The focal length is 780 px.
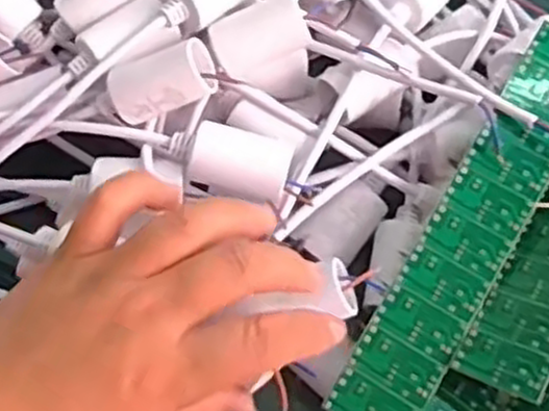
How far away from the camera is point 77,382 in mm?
264

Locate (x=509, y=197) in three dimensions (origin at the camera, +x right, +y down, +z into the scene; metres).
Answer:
(0.101, -0.005, 0.356)

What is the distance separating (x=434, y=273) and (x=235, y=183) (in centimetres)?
9.4

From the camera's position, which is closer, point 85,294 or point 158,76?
point 85,294

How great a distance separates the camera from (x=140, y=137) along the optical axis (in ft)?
1.15

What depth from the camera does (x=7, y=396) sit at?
26.2 cm

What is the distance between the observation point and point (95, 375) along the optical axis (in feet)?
0.87

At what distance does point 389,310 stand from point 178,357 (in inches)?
4.40

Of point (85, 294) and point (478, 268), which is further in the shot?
point (478, 268)

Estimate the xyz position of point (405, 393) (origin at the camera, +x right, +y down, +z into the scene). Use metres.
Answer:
(0.052, 0.077, 0.336)

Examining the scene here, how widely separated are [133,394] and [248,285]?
55mm

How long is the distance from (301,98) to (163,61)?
0.10m

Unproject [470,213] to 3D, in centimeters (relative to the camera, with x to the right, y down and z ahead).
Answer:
(8.4, 0.3, 35.4)

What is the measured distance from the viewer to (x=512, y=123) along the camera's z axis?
36.4cm

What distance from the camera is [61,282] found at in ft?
0.93

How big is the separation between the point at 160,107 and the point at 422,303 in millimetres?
141

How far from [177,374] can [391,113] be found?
0.20 meters

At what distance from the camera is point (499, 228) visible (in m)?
0.35

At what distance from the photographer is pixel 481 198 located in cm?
35.6

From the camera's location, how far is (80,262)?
0.933ft

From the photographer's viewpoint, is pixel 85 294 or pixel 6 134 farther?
pixel 6 134
